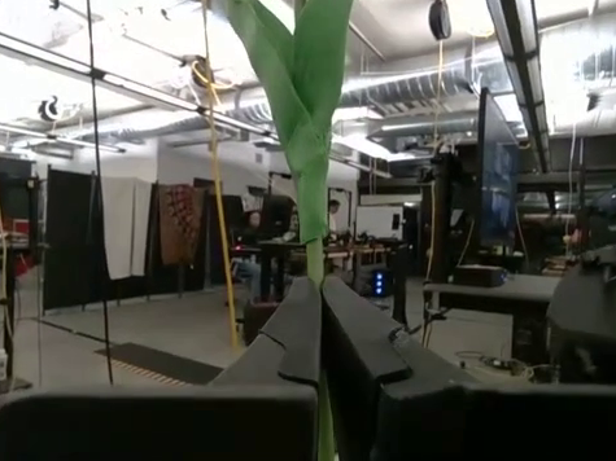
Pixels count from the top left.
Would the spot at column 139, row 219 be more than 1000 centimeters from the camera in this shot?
No
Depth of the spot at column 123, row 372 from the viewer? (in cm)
Approximately 318.7 centimeters
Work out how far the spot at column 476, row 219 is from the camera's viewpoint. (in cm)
Approximately 117.0 centimeters
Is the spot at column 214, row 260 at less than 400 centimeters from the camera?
No
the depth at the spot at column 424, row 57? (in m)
Approximately 4.467 meters
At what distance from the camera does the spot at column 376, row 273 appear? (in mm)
Approximately 5705 millimeters
